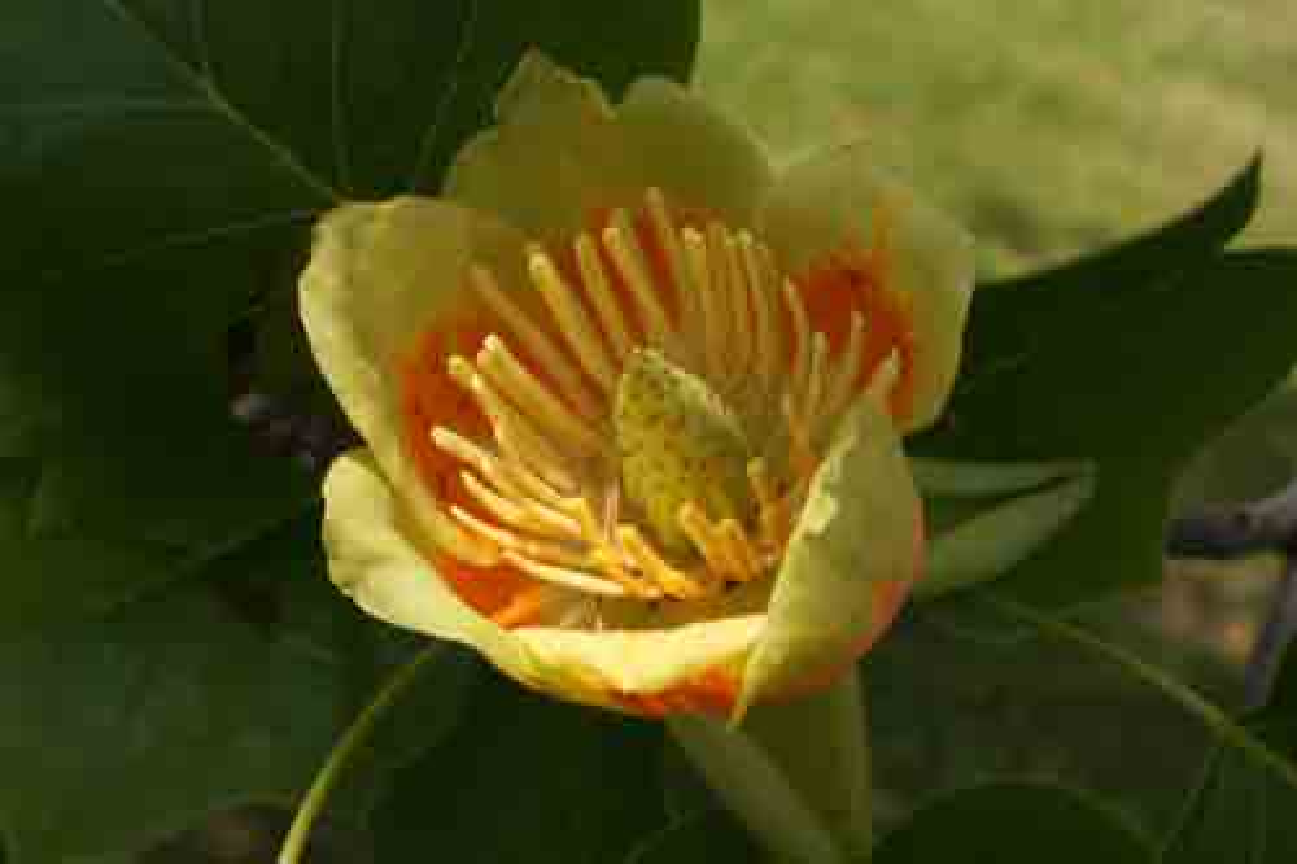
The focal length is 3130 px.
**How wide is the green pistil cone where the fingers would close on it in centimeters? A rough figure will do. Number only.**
1

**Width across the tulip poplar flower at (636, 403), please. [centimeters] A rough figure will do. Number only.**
6

